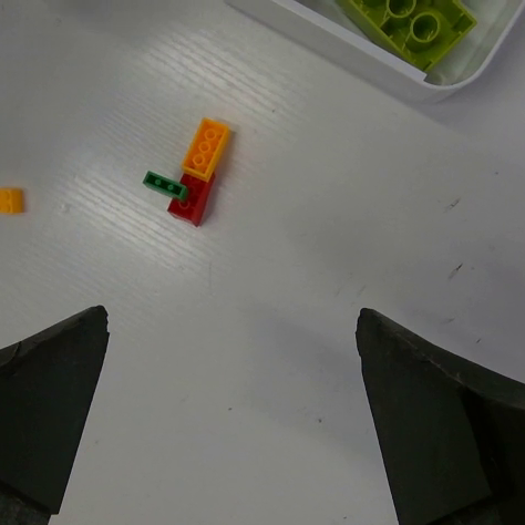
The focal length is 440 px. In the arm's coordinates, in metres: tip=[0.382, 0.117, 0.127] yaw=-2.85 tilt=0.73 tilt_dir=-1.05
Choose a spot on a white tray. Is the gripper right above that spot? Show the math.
White tray: pixel (315, 22)
Going straight down, the gripper lands at: (279, 262)
Offset right in the image ≈ 0.022 m
Offset up in the image ≈ 0.116 m
Image right, in the arm's axes = (cos(yaw), sin(yaw)) = (cos(-2.85), sin(-2.85)) = (-0.958, -0.287)
Image up, in the arm's axes = (-sin(yaw), cos(yaw)) = (0.287, -0.958)
Move = offset right * image right + offset up * image up = 0.022 * (-0.958, -0.287) + 0.116 * (0.287, -0.958) = (0.012, -0.117) m
Goal = tip + move = (0.382, 0.117) + (0.012, -0.117) = (0.394, 0.000) m
Length of the move = sqrt(0.012^2 + (-0.117)^2) = 0.118 m
Lined up (within 0.02 m)? 0.118 >= 0.02, so no
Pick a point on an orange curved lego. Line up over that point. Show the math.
Orange curved lego: pixel (210, 139)
Going straight down, the gripper lands at: (279, 262)
Offset right in the image ≈ -0.038 m
Offset up in the image ≈ 0.072 m
Image right, in the arm's axes = (cos(yaw), sin(yaw)) = (cos(-2.85), sin(-2.85)) = (-0.958, -0.287)
Image up, in the arm's axes = (-sin(yaw), cos(yaw)) = (0.287, -0.958)
Move = offset right * image right + offset up * image up = -0.038 * (-0.958, -0.287) + 0.072 * (0.287, -0.958) = (0.057, -0.058) m
Goal = tip + move = (0.382, 0.117) + (0.057, -0.058) = (0.439, 0.059) m
Length of the move = sqrt(0.057^2 + (-0.058)^2) = 0.081 m
Lined up before moving (within 0.02 m)? 0.081 >= 0.02, so no
